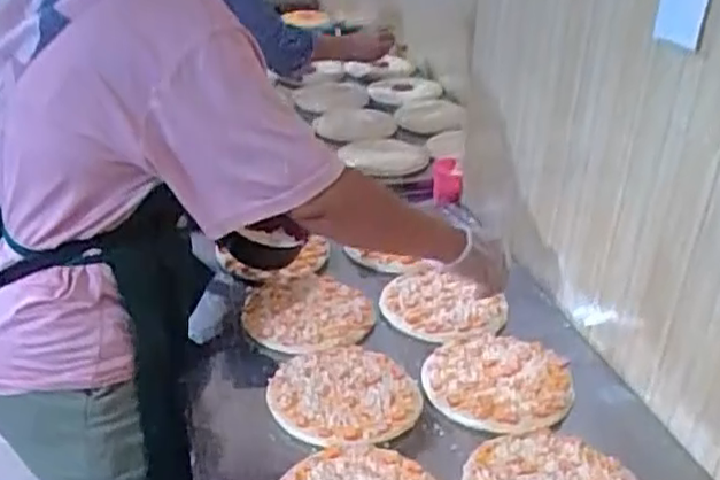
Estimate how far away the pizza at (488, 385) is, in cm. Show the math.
Opposite edges: (420, 382), (573, 382)
Actual size ≈ 21.3 cm
Apparent size = 573 − 420 = 153 px
Focal length ≈ 770 px
Depth = focal length × actual size / apparent size = 770 × 21.3 / 153 = 107.2 cm
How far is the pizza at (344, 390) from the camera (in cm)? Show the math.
Opposite edges: (265, 401), (420, 391)
Actual size ≈ 21.0 cm
Apparent size = √((420 − 265)² + (401 − 391)²) = 155 px
Depth = focal length × actual size / apparent size = 770 × 21.0 / 155 = 104.3 cm
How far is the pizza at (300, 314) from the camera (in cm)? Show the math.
Opposite edges: (241, 324), (372, 303)
Actual size ≈ 20.9 cm
Apparent size = √((372 − 241)² + (324 − 303)²) = 133 px
Depth = focal length × actual size / apparent size = 770 × 20.9 / 133 = 121.0 cm
